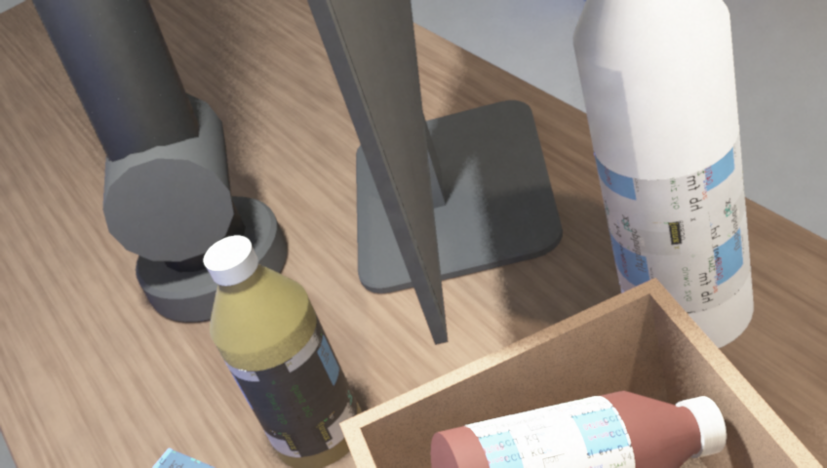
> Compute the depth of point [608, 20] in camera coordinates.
Around 56.9 cm.
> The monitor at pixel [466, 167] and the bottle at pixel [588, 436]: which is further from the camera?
The monitor is further away.
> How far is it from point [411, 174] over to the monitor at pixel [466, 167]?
Looks like 31.4 cm.
